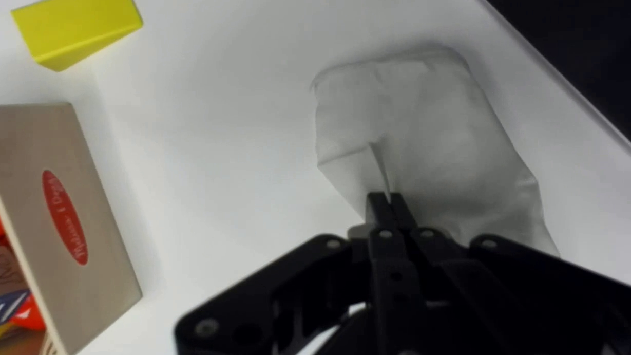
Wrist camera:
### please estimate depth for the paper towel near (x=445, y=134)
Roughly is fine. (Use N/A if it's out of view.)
Its depth is about 169 millimetres.

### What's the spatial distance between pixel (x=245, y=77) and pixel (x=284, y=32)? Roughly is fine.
Straight line: 32 millimetres.

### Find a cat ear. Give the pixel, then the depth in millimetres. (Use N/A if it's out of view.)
N/A

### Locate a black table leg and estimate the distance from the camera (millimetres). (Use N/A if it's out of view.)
N/A

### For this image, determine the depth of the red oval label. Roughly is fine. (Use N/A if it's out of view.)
Approximately 205 millimetres.

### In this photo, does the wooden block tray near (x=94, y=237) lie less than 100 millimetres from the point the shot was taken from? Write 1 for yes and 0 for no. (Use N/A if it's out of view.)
0

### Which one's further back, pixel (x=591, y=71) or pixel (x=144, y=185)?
That's pixel (x=144, y=185).

